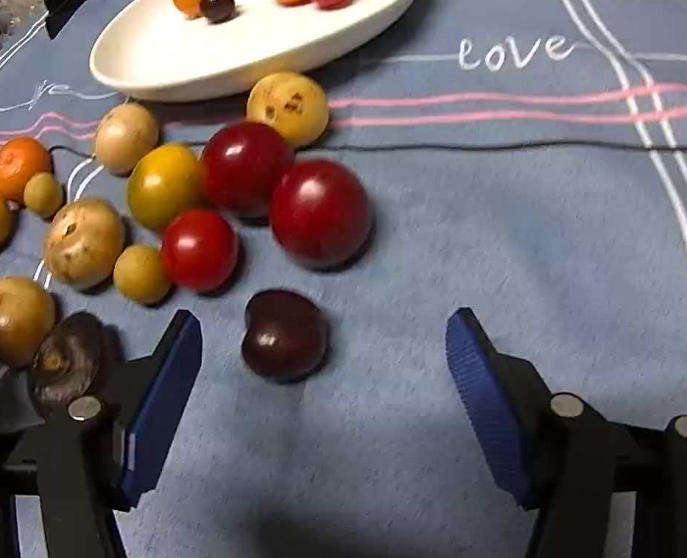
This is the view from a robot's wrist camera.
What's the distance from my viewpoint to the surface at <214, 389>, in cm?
It's roughly 15.7 centimeters from the lens.

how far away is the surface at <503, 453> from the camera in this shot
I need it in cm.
Looks like 7.9 centimeters.

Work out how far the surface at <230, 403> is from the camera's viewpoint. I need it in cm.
That's 15.3 centimeters.

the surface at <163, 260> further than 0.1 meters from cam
Yes

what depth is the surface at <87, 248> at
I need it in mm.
It's roughly 176 millimeters from the lens.

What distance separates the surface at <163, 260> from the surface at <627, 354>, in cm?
About 17.5 centimeters, straight-line.

